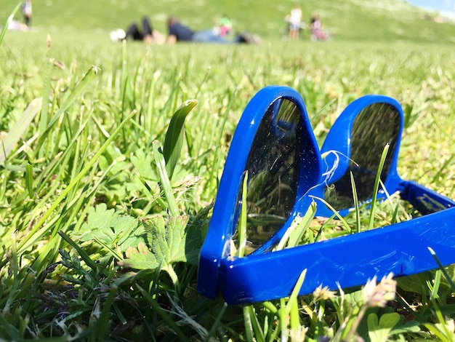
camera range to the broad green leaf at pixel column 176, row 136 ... 7.7 inches.
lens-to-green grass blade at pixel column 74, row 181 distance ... 7.8 inches.
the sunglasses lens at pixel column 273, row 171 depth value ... 7.6 inches.
